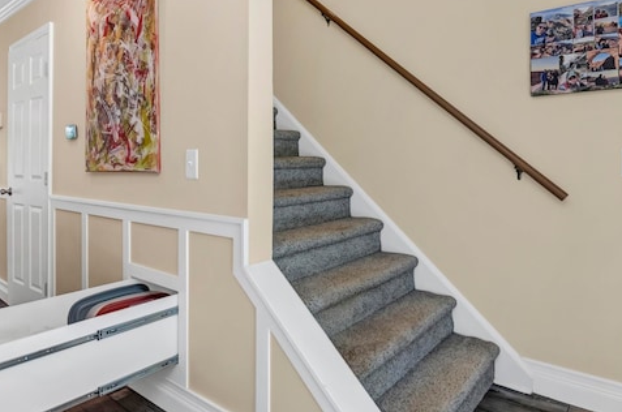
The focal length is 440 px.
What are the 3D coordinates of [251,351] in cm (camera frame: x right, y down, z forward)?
(-23, 56, 176)

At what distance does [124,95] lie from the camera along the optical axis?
236 centimetres

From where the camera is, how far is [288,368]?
1620 millimetres

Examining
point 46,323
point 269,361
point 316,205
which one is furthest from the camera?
point 316,205

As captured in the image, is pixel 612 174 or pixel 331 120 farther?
pixel 331 120

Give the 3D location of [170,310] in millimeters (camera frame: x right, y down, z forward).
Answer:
(-624, 466, 2051)

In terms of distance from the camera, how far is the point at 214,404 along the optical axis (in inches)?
76.0

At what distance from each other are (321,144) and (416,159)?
73 centimetres

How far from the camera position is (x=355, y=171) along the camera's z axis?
2.79 meters

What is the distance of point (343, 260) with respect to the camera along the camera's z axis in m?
2.38

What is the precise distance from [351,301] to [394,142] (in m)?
1.01

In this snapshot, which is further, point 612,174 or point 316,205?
point 316,205

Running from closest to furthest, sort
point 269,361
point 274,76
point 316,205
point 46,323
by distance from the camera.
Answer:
point 269,361 < point 46,323 < point 316,205 < point 274,76

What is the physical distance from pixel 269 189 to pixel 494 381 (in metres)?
1.51

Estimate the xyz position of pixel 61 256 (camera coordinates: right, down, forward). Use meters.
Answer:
(-1.62, 0.32, 3.05)

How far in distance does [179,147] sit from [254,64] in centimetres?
57

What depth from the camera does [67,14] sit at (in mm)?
2872

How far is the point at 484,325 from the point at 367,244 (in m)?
0.76

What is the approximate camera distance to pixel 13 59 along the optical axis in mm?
3563

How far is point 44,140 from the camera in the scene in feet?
10.4

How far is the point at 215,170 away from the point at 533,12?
165cm

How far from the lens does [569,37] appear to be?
6.29 ft
